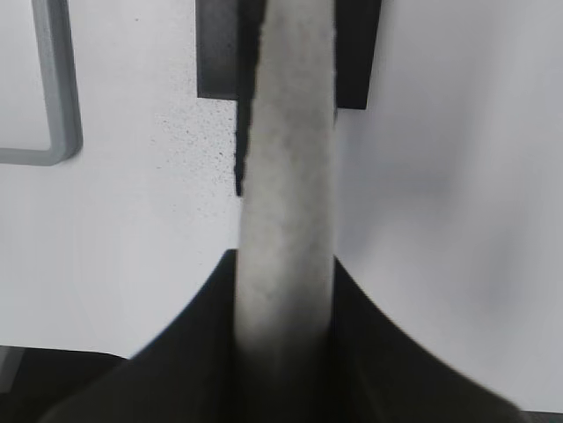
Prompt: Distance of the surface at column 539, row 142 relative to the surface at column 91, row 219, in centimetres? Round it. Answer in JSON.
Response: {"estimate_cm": 23}

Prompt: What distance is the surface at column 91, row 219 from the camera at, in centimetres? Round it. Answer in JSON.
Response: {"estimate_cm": 23}

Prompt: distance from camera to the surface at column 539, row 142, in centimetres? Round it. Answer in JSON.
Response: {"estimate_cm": 21}

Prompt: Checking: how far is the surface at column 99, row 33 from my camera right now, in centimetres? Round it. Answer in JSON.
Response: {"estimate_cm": 19}

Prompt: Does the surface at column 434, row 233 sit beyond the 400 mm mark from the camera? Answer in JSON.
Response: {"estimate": false}

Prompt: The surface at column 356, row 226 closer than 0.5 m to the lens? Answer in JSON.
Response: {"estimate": true}

